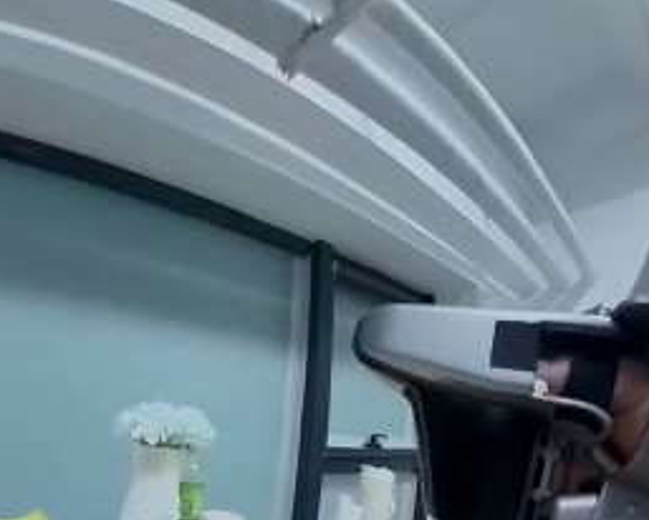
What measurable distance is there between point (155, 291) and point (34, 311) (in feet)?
1.330

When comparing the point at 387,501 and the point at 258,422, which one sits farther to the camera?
the point at 258,422

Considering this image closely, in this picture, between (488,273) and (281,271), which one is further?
(488,273)

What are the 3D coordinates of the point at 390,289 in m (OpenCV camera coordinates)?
(0.327, 0.140, 2.020)

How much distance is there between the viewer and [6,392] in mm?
703

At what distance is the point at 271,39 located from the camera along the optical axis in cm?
100.6

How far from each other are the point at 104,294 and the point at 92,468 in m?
0.537

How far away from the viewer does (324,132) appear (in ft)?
4.561

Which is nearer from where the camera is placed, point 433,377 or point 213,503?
point 433,377

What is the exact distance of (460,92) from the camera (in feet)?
4.046

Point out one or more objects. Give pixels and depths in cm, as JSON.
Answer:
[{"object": "vase", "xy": [165, 458], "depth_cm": 40.5}]

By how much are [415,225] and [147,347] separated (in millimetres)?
1294

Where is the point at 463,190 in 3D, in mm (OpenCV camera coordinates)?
(590, -293, 1733)

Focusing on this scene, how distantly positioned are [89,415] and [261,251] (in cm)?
93.0

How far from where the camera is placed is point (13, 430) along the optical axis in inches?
27.03

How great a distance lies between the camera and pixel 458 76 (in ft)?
3.892

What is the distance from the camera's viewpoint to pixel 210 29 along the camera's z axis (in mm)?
987

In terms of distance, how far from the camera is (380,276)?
1985mm
